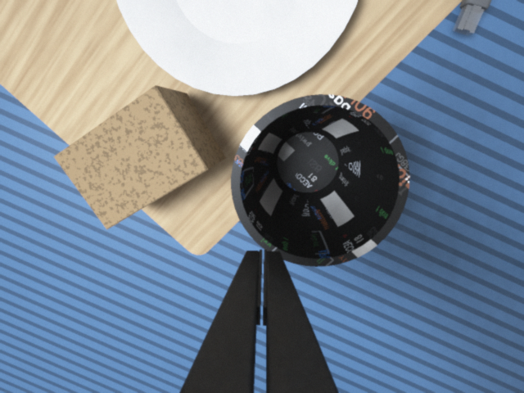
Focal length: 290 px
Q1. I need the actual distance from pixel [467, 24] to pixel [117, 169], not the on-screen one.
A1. Around 25.3 cm.

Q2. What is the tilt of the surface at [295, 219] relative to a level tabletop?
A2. Around 78°.

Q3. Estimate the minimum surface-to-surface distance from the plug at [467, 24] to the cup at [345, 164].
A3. Around 10.0 cm.

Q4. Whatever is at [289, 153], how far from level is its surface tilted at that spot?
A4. Around 0°.

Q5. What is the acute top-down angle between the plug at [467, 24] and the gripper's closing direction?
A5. Around 75°.

